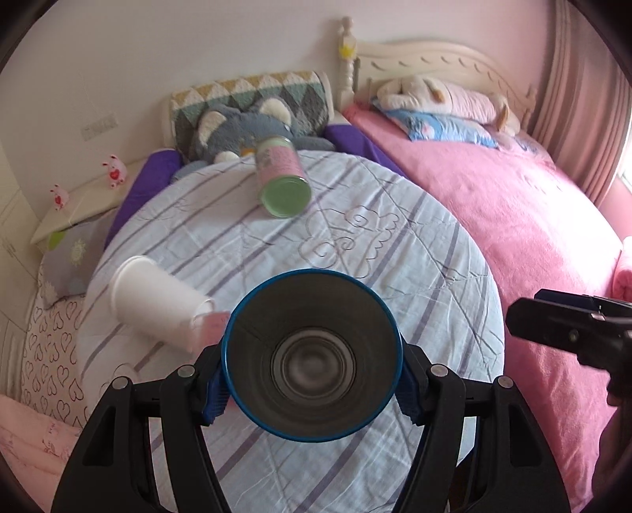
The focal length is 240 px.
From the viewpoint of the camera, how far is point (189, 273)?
26.2 centimetres

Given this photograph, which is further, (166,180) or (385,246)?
(166,180)

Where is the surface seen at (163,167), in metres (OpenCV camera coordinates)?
(-0.560, -0.356, 0.758)

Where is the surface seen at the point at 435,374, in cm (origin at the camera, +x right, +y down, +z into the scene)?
(4.4, 4.1, 7.2)

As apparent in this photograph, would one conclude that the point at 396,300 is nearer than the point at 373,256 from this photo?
Yes

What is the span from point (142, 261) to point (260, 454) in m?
0.20

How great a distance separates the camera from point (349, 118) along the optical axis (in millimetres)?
1014

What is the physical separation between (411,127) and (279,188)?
874mm

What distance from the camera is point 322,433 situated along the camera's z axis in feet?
0.23

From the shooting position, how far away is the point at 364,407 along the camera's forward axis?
0.251ft

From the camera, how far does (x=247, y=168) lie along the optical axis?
40.7cm

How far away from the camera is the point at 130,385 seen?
0.06m

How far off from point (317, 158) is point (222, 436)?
43.9cm

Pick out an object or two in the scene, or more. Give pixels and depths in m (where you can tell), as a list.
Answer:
- white cup (158,304): 0.172 m
- blue cup (312,355)
- grey plush toy (245,130): 0.789 m
- patterned cushion (257,91): 0.831 m

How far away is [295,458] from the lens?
0.15 meters

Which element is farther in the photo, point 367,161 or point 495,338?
point 367,161

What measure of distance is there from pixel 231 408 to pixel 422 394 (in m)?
0.17

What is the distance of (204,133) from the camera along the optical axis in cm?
79.3
